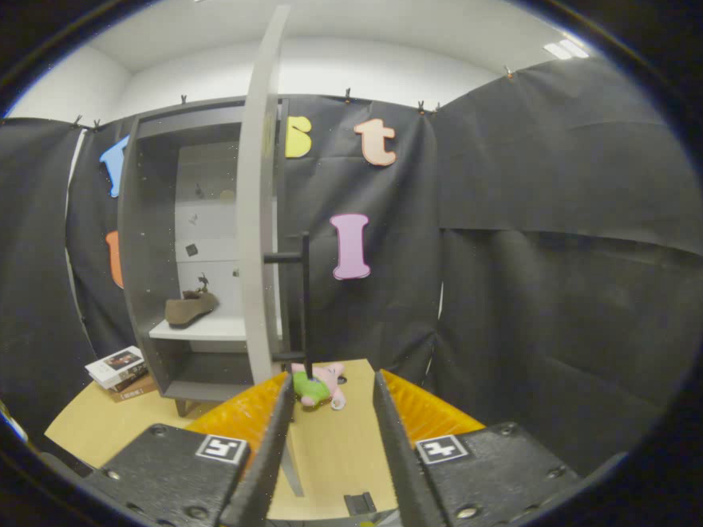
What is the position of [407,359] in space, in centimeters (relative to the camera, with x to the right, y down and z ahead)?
(31.9, 60.5, 133.6)

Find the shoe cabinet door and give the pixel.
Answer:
(257, 222)

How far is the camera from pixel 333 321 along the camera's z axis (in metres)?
1.22

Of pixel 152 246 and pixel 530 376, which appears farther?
pixel 530 376

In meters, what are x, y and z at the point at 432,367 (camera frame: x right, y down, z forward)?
(0.483, 0.684, 1.361)

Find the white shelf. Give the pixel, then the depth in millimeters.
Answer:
(210,328), 571 millimeters

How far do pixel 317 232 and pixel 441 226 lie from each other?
63.6 cm

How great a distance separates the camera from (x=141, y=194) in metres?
0.47

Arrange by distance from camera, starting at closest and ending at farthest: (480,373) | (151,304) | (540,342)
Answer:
(151,304) < (540,342) < (480,373)

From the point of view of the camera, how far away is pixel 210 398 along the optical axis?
0.52 m

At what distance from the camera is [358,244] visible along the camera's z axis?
1205 millimetres

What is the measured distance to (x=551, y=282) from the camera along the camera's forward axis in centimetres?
70.9

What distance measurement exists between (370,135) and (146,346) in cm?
134.1

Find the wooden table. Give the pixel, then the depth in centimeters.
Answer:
(331, 462), 42.7 centimeters

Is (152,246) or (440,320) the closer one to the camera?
(152,246)

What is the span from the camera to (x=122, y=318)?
2.763 feet

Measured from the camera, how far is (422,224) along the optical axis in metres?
1.27

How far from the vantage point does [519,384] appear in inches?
30.74

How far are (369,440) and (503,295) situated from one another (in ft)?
2.62

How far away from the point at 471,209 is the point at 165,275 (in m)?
1.22
